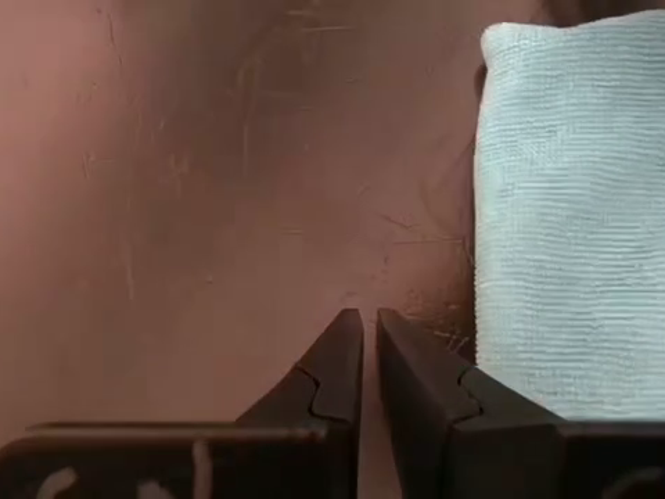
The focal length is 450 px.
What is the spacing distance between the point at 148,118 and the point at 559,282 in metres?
0.174

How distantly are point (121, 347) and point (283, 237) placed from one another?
0.079 meters

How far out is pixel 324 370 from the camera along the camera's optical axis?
0.072 metres

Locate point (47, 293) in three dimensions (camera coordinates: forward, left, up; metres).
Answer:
(0.188, 0.121, -0.019)

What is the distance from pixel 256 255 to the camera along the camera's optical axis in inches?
6.78

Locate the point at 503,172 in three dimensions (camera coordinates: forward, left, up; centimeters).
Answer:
(15.0, -5.7, 2.6)

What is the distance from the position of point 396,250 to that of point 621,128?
0.082 meters

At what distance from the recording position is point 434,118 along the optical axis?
167 mm

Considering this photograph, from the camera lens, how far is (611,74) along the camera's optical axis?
0.147m

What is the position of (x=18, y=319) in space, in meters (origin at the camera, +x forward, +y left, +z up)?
(0.188, 0.134, -0.030)

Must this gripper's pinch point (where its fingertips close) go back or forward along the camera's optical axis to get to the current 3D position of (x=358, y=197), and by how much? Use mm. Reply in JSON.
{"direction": "forward", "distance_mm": 58}

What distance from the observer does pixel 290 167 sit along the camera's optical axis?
0.578 ft

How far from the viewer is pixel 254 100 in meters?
0.185

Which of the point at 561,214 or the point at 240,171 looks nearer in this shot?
the point at 561,214

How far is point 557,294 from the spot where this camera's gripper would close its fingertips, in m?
0.069

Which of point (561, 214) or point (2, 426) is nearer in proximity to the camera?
point (561, 214)

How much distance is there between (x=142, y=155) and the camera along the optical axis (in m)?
0.192

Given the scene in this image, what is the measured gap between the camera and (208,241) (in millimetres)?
178

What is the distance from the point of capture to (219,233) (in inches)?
6.98

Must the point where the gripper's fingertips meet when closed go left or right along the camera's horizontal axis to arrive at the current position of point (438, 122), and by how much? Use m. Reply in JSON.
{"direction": "right", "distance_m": 0.030}

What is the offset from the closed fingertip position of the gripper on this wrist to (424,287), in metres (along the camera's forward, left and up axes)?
(0.047, -0.023, 0.007)

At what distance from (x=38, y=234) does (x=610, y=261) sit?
22.4cm

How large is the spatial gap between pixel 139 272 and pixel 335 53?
11.9 cm

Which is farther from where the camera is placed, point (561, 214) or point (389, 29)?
point (389, 29)

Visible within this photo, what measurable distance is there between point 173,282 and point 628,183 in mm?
164
